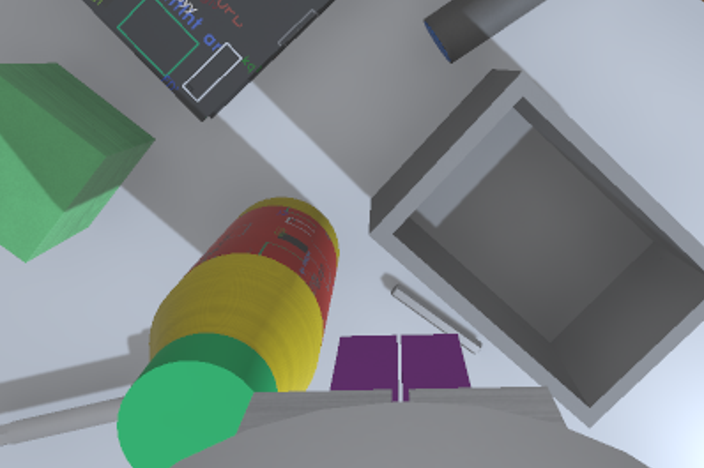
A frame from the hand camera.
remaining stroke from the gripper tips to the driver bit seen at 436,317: 10.4 cm
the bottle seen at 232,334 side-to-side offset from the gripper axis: left 3.7 cm
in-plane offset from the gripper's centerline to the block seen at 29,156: left 11.2 cm / up 3.8 cm
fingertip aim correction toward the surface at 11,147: left 11.7 cm / up 4.1 cm
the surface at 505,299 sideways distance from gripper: right 4.2 cm
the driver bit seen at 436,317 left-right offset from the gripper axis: right 1.5 cm
